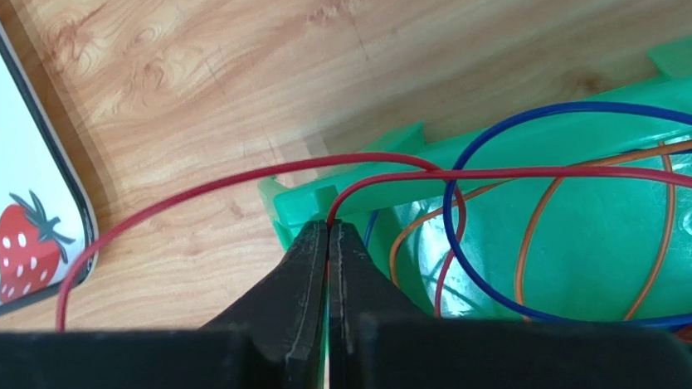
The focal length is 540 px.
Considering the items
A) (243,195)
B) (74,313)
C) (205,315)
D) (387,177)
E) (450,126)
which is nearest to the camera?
(387,177)

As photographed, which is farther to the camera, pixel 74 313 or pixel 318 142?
pixel 74 313

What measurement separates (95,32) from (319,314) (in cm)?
22.9

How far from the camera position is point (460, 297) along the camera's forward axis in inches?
8.79

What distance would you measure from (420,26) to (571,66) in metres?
0.054

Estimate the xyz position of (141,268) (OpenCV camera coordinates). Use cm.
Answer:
(-11.4, 4.1, 29.5)

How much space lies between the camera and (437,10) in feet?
0.627

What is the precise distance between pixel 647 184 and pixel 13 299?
0.350m

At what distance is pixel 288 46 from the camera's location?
218 mm

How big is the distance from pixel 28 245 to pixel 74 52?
0.133 metres

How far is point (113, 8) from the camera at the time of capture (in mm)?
246

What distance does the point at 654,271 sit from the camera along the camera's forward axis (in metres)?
0.190

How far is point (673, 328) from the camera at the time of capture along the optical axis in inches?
7.67

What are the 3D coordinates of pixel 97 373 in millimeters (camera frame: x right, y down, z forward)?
(-15, 11, 33)

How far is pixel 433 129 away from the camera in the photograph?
0.676 feet

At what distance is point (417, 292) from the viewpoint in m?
0.229

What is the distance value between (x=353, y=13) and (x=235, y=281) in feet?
0.475

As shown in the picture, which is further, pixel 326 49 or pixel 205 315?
pixel 205 315

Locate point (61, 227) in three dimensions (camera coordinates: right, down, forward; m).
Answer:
(-0.165, 0.019, 0.305)

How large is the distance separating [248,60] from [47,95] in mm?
131

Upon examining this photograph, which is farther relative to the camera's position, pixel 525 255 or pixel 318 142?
pixel 318 142

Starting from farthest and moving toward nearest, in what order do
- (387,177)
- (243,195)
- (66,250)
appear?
(66,250) → (243,195) → (387,177)

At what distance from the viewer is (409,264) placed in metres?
0.227
